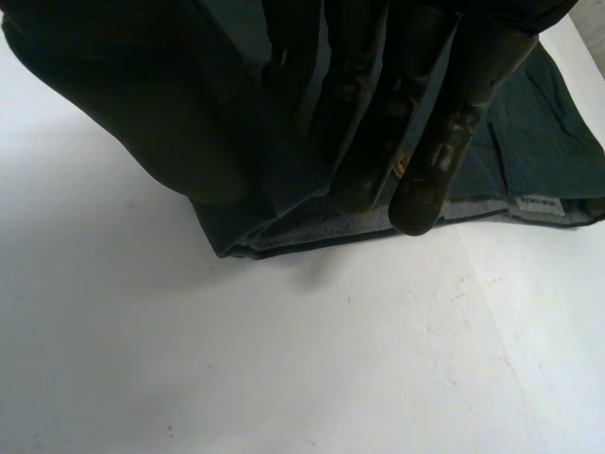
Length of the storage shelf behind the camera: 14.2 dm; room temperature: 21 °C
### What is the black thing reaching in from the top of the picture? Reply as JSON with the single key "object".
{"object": "robot hand"}

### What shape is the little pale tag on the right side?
Roughly rectangular

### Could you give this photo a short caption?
Robot hand over dark fabric

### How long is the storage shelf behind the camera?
The storage shelf behind the camera is 14.2 dm long.

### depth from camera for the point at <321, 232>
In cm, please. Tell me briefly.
About 16.5 centimeters from the camera.

